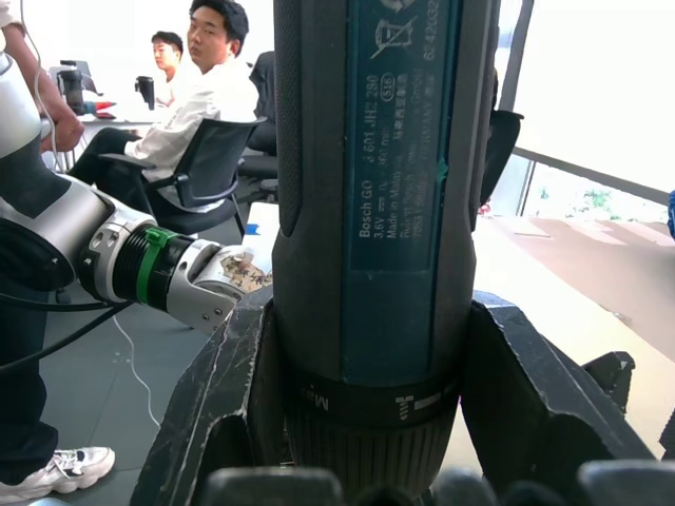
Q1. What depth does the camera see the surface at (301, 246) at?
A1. 6.9 centimetres

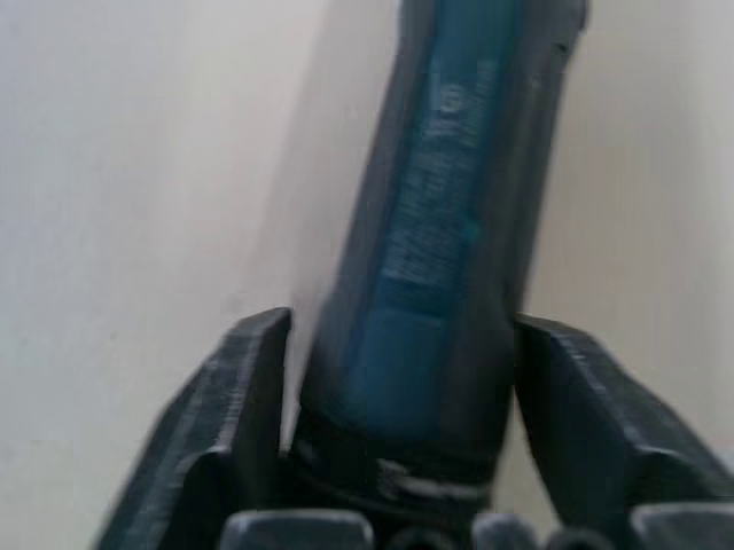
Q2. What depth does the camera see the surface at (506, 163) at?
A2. 7.6 centimetres

